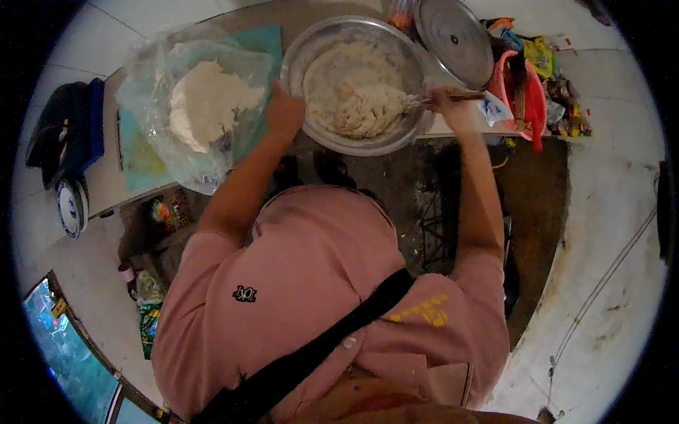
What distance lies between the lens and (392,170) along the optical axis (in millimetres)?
1368

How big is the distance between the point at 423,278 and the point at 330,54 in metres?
0.537

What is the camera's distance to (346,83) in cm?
46.4

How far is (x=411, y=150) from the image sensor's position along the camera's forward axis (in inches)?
52.59

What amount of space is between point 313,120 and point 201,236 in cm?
35.8

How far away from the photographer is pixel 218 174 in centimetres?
45.4

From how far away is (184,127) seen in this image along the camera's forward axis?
0.405m

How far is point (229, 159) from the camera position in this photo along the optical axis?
446 millimetres

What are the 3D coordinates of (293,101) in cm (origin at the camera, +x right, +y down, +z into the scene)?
(-9.5, -21.8, 38.7)

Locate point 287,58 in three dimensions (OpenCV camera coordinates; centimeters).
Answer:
(-11.1, -31.6, 35.9)

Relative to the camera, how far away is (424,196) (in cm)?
141.0

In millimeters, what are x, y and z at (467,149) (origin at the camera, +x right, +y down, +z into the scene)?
(208, -102, 305)

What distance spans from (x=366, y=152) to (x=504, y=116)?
0.495 meters

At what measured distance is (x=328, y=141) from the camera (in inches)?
17.12

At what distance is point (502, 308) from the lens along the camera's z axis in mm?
208
